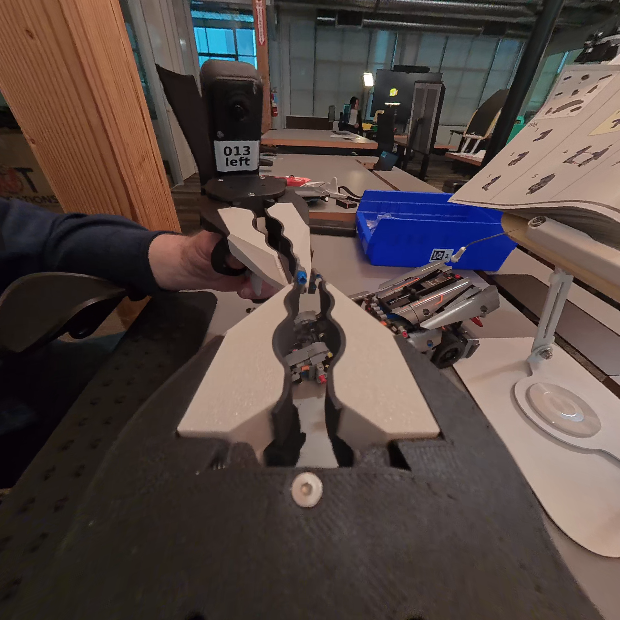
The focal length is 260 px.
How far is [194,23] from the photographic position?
4715 millimetres

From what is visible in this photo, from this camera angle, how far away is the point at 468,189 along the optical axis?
0.37 m

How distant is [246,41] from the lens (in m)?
5.00

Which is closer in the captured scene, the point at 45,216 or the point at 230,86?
the point at 230,86

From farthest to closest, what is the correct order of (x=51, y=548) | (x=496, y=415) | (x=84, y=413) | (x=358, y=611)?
(x=496, y=415)
(x=84, y=413)
(x=51, y=548)
(x=358, y=611)

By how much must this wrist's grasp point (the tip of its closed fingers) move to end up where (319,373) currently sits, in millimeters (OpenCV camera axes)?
(10, 85, 138)

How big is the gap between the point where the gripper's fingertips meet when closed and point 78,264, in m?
0.33

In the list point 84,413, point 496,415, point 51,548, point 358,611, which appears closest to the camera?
point 358,611

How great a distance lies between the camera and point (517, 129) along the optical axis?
2.26 meters

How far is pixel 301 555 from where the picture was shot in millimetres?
42

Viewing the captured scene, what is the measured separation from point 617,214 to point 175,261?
1.338ft

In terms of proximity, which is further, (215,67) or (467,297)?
(467,297)

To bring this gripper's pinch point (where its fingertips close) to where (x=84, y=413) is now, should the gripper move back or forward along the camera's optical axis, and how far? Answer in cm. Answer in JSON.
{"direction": "forward", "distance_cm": 9.3}

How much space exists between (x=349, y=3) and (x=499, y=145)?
21.129 feet

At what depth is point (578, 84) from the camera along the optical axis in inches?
12.17

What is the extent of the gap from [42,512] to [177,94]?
141.0cm

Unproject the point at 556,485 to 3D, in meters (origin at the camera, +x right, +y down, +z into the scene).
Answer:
(0.214, 0.152, 0.226)

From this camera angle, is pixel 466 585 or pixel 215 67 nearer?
pixel 466 585

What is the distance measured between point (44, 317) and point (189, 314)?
0.15 m

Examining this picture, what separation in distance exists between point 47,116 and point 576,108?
32.05 inches

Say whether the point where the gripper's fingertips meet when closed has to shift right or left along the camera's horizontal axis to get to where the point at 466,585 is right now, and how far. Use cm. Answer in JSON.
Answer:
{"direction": "right", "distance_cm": 2.3}

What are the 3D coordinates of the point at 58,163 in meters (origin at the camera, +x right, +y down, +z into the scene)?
(-0.502, -0.293, 0.520)

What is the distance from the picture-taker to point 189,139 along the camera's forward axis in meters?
1.09

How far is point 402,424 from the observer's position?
0.07 m

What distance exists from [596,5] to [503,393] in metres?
8.24

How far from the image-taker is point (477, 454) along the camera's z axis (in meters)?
0.06

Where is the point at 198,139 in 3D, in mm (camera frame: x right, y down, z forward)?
(-502, -766, 1168)
